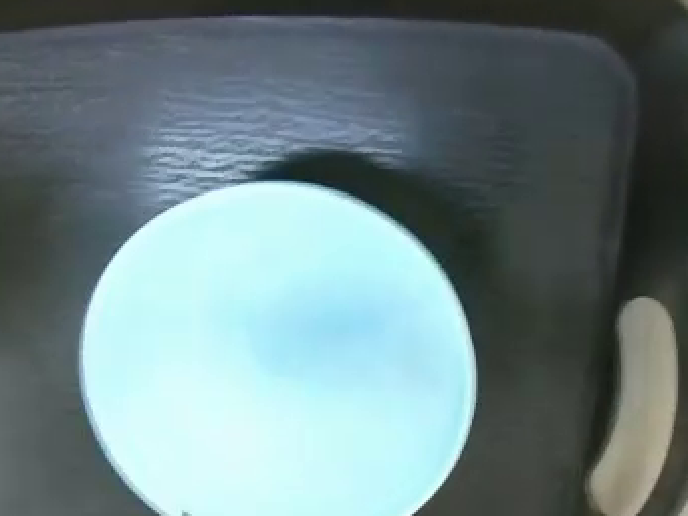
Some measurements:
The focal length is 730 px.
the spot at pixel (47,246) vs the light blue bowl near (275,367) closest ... the light blue bowl near (275,367)
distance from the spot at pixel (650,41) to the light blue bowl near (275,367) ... 15.0 cm
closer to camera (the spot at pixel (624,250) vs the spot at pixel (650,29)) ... the spot at pixel (650,29)
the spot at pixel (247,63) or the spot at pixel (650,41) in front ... the spot at pixel (650,41)
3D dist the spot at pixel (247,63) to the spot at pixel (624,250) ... 13.9 cm
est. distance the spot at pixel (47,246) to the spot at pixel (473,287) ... 15.5 cm
